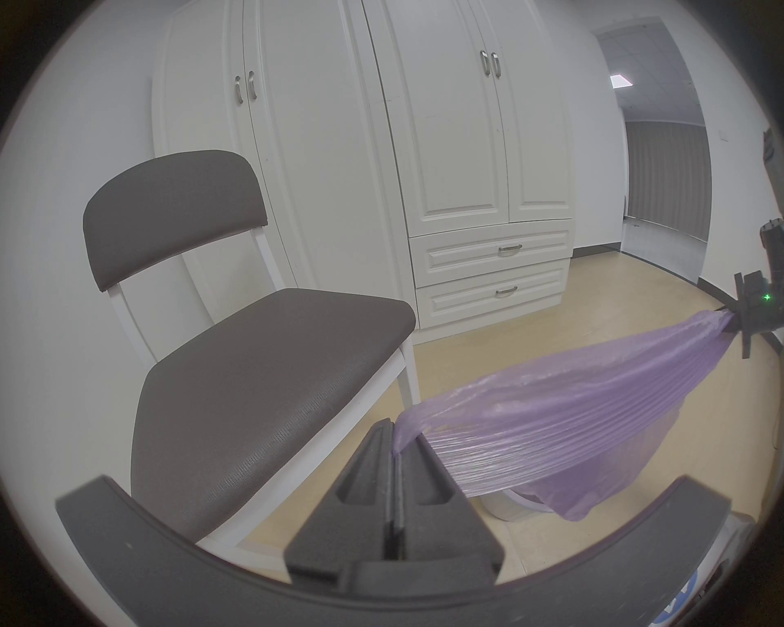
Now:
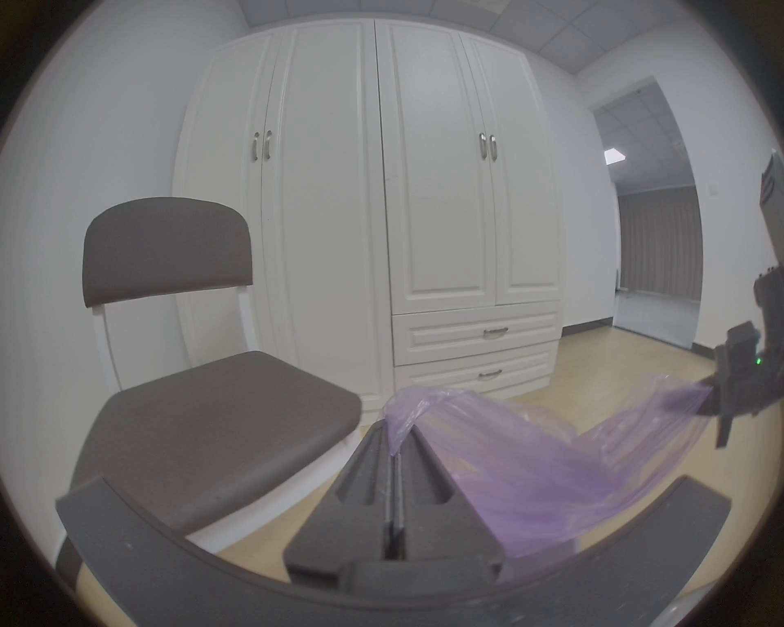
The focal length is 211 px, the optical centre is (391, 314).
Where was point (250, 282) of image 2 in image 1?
[265, 222]
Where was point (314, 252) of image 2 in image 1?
[322, 183]
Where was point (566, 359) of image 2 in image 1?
[575, 280]
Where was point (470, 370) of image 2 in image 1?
[486, 288]
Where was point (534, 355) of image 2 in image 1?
[547, 273]
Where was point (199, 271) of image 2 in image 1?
[213, 220]
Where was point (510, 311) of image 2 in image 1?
[523, 228]
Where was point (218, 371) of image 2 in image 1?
[254, 313]
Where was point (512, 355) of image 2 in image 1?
[526, 273]
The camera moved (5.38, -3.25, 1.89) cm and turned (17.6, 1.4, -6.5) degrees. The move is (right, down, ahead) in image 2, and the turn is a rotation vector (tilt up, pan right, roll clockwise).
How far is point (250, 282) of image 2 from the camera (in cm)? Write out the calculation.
In image 1: (265, 222)
Lens distortion: too large to triangulate
Depth by eye ≈ 45.0 cm
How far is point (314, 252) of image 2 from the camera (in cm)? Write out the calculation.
In image 1: (322, 183)
Lens distortion: too large to triangulate
Depth by eye ≈ 62.2 cm
